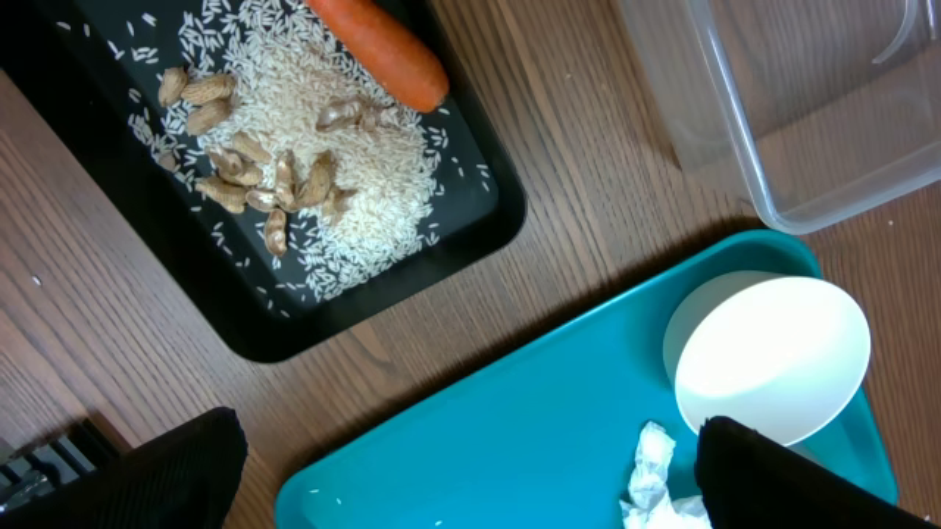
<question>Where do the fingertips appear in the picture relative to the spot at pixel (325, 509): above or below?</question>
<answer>The fingertips appear above the spot at pixel (325, 509) in the picture.</answer>
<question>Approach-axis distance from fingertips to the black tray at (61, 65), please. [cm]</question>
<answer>About 19.2 cm, forward only.</answer>
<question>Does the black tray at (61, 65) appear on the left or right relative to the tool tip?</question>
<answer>Left, judging by the image.</answer>
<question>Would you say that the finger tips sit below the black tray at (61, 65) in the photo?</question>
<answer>Yes.</answer>
